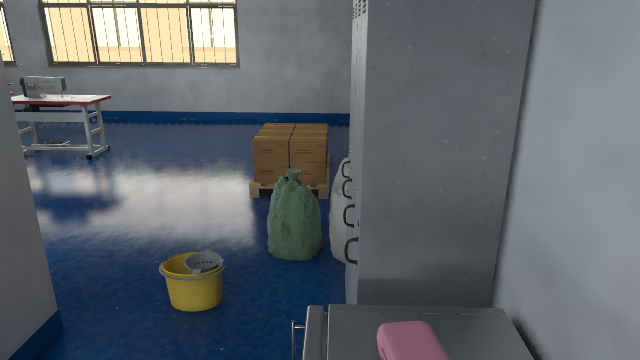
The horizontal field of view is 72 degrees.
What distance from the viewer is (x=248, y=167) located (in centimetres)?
544.1

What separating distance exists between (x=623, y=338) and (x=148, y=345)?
223.7 centimetres

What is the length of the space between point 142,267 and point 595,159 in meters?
2.97

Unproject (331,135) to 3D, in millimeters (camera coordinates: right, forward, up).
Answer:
(186, 7113, 721)

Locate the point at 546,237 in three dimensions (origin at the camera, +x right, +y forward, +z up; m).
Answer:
(0.579, 1.124, -0.147)

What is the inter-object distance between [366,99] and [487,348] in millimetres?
746

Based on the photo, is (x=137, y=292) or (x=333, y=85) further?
(x=333, y=85)

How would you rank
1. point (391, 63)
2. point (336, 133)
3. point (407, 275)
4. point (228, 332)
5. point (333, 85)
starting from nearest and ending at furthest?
point (391, 63), point (407, 275), point (228, 332), point (336, 133), point (333, 85)

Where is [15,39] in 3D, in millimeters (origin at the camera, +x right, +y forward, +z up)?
(-5579, 8048, 2574)

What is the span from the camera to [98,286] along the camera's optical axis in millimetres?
2915

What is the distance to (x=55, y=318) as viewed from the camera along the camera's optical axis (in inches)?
95.92

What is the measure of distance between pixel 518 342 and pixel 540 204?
0.37 m

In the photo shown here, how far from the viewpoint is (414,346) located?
3.353 ft

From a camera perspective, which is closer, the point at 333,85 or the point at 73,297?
the point at 73,297

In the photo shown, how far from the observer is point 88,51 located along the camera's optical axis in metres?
11.01

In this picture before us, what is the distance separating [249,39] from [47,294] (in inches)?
250.68

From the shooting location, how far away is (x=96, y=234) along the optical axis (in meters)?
3.65

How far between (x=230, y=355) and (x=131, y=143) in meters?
5.06

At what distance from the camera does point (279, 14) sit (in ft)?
25.42

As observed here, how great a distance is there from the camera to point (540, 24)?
46.31 inches

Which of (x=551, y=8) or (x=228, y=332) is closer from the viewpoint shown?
(x=551, y=8)

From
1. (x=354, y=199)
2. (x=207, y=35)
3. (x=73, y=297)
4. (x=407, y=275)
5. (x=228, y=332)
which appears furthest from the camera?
(x=207, y=35)

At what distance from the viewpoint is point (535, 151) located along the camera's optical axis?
3.914 feet
